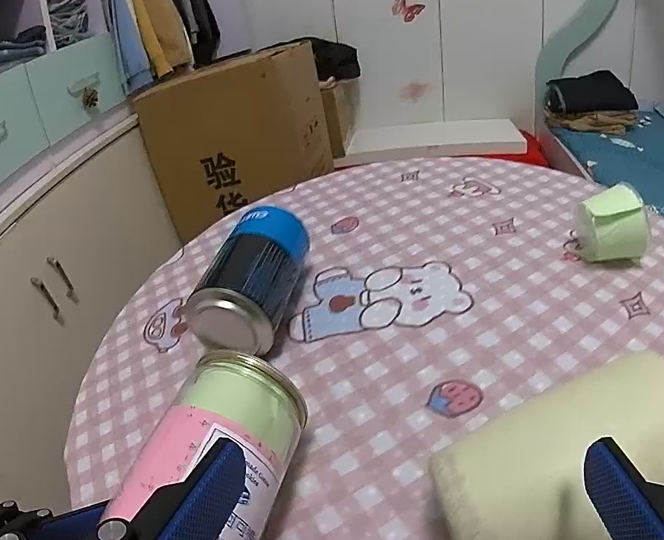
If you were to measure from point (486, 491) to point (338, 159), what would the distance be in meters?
1.446

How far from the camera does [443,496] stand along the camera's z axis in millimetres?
134

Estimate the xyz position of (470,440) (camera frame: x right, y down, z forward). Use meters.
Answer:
(0.052, 0.065, 0.148)

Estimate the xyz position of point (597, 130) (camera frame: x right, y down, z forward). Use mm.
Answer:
(909, -531, 1256)

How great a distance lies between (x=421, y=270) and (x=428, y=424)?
0.483 ft

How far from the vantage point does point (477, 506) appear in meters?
0.121

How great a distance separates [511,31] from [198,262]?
1.553 metres

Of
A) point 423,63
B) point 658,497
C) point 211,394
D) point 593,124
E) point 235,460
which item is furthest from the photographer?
point 423,63

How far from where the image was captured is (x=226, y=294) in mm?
265

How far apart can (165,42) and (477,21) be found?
111.8cm

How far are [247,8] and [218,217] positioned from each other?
932 millimetres

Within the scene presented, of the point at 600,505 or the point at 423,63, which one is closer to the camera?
the point at 600,505

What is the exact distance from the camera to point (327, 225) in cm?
43.5

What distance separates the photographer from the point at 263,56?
0.971 metres

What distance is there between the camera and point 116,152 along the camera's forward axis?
1.024 metres

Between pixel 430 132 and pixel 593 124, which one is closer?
pixel 593 124

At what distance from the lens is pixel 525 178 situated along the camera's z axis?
1.448ft

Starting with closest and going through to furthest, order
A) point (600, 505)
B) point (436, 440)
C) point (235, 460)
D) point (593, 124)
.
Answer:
point (600, 505) → point (235, 460) → point (436, 440) → point (593, 124)

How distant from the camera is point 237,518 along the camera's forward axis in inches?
5.81

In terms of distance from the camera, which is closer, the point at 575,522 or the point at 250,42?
the point at 575,522

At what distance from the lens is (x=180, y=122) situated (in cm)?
105.9

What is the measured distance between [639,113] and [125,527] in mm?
1998

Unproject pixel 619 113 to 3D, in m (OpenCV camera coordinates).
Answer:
(0.993, -0.610, 1.221)
